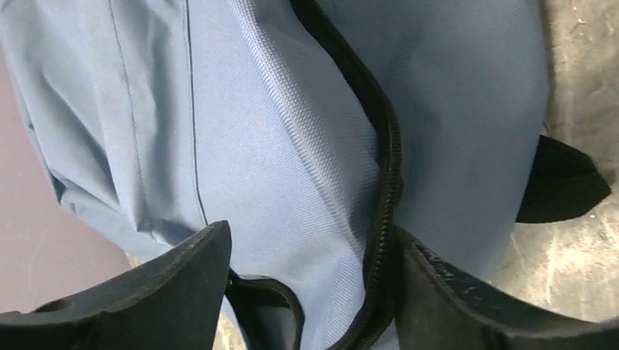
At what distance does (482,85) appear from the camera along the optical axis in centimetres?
16.9

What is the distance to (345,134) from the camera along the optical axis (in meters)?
0.13

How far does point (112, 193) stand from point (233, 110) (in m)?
0.14

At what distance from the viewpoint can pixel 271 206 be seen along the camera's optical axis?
9.07 inches

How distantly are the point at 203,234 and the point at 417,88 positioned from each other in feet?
0.36

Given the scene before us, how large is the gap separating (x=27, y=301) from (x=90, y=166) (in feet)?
1.03

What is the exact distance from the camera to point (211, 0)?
0.676ft

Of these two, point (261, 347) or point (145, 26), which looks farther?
point (261, 347)

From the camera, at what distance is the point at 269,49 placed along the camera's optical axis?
0.13 m

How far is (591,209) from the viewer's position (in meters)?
0.18

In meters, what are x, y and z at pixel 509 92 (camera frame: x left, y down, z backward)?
(-0.083, -0.034, -0.168)

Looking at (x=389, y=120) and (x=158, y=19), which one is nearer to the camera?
(x=389, y=120)

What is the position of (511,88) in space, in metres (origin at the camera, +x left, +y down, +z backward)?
(-0.084, -0.036, -0.167)

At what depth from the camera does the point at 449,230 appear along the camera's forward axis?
0.17 metres

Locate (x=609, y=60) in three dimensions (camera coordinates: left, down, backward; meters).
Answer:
(-0.121, -0.046, -0.160)

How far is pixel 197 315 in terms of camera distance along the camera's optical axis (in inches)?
4.17

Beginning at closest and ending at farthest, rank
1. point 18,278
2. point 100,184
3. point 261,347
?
point 261,347, point 100,184, point 18,278

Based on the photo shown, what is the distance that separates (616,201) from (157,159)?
0.25m

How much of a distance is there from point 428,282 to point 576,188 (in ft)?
0.40

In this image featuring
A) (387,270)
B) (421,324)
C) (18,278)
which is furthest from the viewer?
(18,278)

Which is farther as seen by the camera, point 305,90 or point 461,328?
point 305,90

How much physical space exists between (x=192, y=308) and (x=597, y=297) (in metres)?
0.19

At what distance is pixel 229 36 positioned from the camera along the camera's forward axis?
206mm
